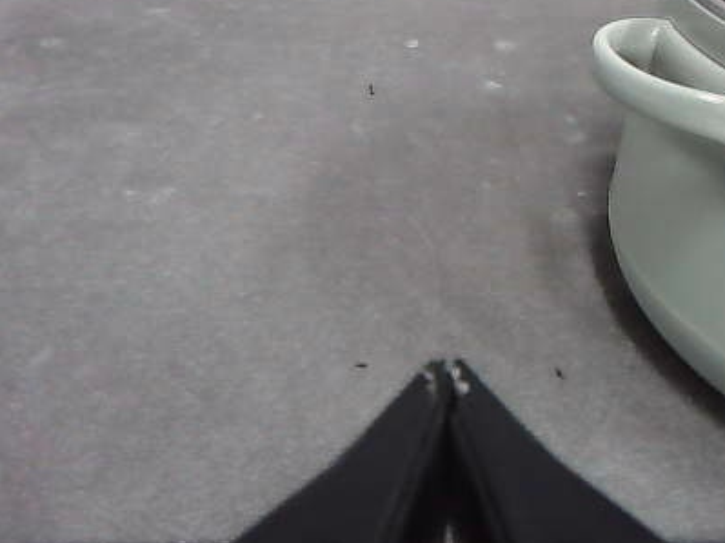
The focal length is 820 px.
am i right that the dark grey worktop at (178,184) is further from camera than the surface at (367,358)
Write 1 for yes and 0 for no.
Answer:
1
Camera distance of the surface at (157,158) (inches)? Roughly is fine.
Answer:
17 in
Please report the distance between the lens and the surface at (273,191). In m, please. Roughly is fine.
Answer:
0.40 m
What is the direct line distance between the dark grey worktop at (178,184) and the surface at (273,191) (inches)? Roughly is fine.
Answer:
2 in
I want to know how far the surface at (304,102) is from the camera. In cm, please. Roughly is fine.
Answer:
49 cm
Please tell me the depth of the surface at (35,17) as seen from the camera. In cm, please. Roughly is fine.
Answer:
60 cm
